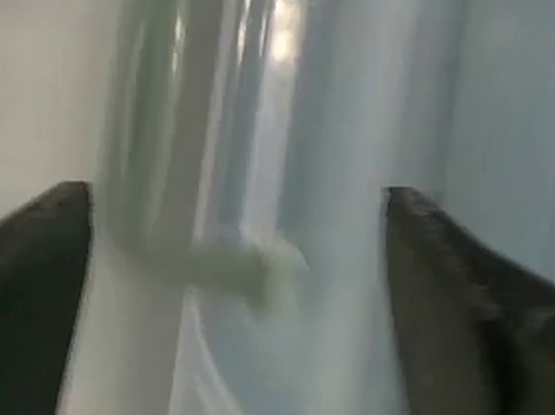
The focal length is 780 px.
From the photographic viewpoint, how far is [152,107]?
0.357 m

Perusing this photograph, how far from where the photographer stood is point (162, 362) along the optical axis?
1.370ft

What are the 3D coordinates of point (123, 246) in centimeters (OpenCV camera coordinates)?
(-7.3, 1.8, 36.7)

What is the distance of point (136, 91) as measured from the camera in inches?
13.74

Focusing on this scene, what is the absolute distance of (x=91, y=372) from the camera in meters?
0.365

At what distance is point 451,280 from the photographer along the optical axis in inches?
3.97

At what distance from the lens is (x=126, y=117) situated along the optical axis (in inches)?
13.64

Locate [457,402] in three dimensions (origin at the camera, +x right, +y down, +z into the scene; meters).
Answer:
(0.022, 0.024, 0.099)

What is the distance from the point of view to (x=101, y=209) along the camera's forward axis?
0.345m

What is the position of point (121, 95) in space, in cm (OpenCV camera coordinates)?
(-7.0, -5.0, 34.0)

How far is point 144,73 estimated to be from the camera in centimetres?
35.0

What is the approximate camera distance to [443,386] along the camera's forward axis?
4.16 inches
